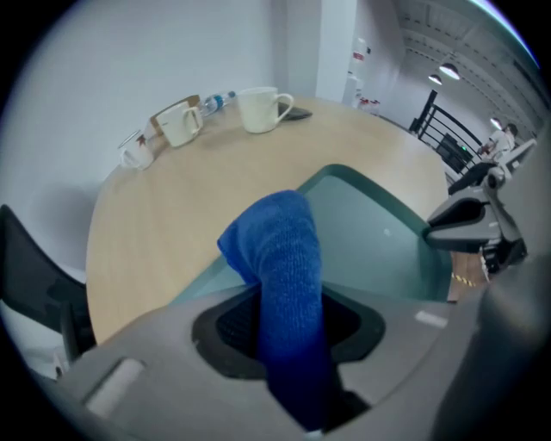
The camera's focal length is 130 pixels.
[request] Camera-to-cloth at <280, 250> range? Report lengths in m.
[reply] 0.084 m from the camera.
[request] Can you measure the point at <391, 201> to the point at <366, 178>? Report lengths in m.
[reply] Roughly 0.048 m in a straight line.
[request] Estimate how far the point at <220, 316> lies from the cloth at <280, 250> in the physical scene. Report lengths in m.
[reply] Roughly 0.053 m in a straight line.
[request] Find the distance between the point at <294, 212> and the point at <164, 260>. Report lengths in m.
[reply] They're about 0.175 m apart.
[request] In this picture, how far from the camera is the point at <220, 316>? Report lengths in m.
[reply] It's roughly 0.055 m from the lens.
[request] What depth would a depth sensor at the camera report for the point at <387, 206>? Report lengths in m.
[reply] Depth: 0.151 m.
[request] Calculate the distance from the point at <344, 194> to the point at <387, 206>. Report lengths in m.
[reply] The distance is about 0.066 m.
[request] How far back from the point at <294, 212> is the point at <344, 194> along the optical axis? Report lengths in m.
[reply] Approximately 0.067 m.
